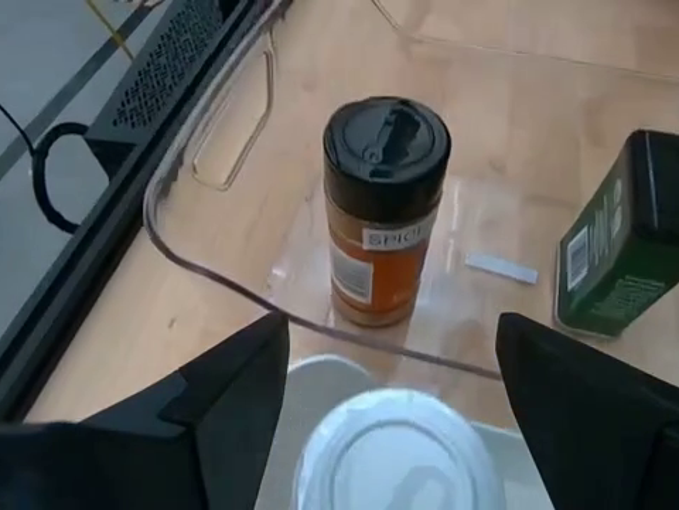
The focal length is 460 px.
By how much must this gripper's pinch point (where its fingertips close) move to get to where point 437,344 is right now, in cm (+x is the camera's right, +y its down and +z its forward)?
(3.7, 2.6, 12.3)

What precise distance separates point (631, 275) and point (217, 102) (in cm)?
28.6

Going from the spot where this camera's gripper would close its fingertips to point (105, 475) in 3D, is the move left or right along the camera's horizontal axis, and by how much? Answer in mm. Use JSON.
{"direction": "left", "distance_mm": 34}

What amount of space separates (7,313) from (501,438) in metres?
1.390

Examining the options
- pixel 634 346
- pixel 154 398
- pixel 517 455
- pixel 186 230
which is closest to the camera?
pixel 154 398

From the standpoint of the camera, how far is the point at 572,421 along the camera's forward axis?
0.075m

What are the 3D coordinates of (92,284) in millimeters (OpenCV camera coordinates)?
(-132, 16, 247)

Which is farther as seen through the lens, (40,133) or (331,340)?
(40,133)

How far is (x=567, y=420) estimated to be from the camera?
2.99 inches

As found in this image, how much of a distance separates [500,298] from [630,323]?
0.062 m

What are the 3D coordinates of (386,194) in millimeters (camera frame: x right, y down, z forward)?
(16, -20, 152)

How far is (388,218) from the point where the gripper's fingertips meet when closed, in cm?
6.1

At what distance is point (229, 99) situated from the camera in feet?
1.116

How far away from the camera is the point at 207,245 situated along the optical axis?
268mm

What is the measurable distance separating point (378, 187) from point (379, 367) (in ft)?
0.356

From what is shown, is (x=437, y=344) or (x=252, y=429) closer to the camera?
(x=252, y=429)

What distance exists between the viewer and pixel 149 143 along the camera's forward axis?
29.3 centimetres

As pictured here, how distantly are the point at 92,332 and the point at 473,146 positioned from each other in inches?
10.07

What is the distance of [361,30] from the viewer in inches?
15.17

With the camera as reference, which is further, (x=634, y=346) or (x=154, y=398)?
(x=634, y=346)

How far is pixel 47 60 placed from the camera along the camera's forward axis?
1804mm

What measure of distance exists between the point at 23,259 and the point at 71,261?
4.198ft

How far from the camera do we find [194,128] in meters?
0.319

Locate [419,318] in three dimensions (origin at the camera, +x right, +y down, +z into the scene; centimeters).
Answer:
(4.2, 3.3, 24.0)

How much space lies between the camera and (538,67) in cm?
35.5

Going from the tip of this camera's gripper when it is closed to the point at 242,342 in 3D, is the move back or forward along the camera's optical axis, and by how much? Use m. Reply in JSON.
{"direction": "back", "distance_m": 0.022}

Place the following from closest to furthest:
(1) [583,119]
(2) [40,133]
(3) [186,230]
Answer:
(3) [186,230] → (1) [583,119] → (2) [40,133]
